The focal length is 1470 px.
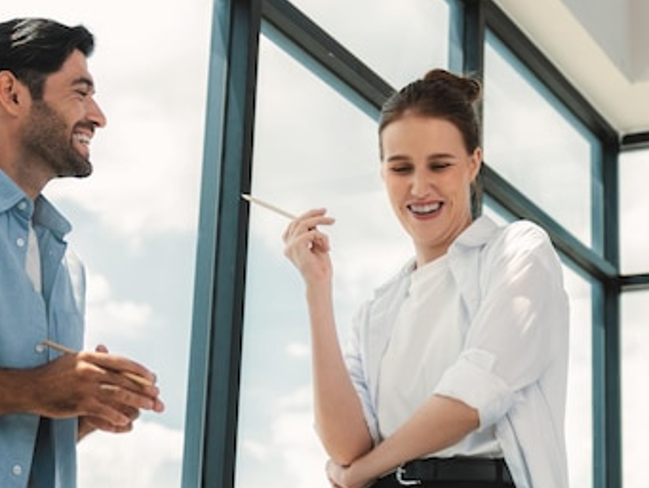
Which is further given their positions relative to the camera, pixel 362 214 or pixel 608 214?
pixel 608 214

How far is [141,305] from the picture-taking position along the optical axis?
9.24 feet

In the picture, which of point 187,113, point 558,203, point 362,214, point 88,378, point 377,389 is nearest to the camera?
point 88,378

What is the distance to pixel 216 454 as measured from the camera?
296cm

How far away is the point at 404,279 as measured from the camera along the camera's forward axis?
2113 mm

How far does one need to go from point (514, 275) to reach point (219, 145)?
4.39 feet

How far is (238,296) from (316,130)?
0.63m

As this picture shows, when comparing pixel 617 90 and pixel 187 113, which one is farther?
pixel 617 90

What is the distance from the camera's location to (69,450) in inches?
73.8

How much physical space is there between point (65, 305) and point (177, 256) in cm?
102

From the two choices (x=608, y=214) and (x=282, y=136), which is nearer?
(x=282, y=136)

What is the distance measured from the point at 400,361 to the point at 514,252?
0.72 ft

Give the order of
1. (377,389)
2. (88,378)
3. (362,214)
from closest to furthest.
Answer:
(88,378)
(377,389)
(362,214)

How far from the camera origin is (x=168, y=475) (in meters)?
2.86

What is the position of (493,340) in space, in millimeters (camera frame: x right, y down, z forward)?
(212, 120, 1830)

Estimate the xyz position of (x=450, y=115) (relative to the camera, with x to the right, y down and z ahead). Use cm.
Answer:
(18, -18, 207)

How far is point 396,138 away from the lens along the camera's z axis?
207cm

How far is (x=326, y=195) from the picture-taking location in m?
3.48

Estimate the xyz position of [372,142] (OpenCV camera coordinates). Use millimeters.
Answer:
(121, -259, 3747)

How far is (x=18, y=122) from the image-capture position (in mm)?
1961

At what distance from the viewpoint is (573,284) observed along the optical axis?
5124 millimetres

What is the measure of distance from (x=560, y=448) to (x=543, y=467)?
0.15 feet

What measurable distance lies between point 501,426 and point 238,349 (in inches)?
47.9
